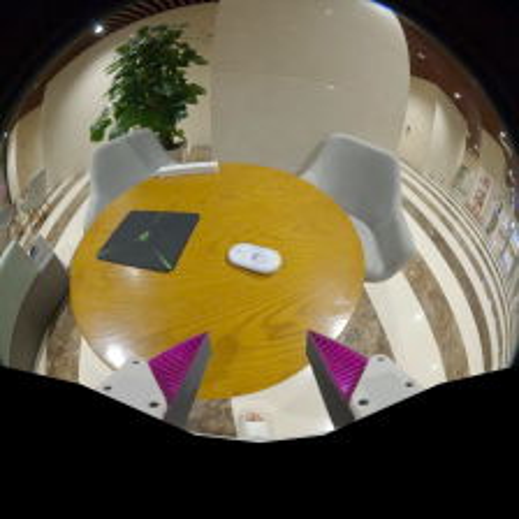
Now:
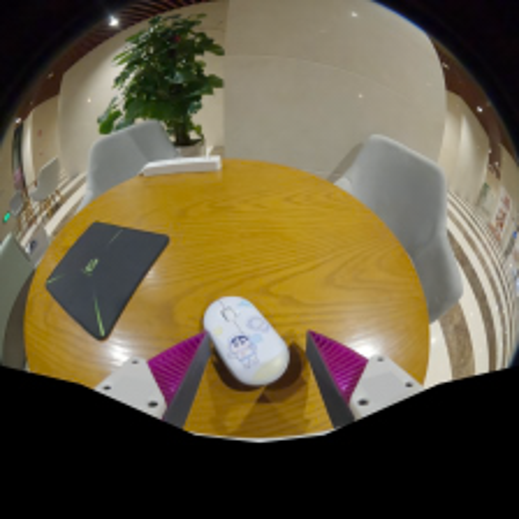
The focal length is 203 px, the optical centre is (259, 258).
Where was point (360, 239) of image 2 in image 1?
[314, 209]
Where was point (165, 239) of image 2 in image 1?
[197, 216]
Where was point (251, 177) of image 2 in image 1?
[241, 176]
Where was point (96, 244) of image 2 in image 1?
[141, 223]
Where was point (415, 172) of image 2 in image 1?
[371, 161]
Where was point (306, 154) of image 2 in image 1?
[279, 153]
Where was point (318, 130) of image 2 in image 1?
[288, 133]
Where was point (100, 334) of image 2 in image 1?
[168, 268]
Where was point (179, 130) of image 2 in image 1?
[164, 136]
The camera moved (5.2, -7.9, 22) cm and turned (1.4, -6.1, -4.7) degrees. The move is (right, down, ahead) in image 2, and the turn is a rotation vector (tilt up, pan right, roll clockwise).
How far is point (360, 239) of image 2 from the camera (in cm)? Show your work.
In image 1: (314, 209)
Lens distortion: too large to triangulate
Estimated depth ~ 32.4 cm
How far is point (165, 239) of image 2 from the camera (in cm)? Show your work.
In image 1: (197, 216)
Lens distortion: too large to triangulate
Estimated depth ~ 29.9 cm
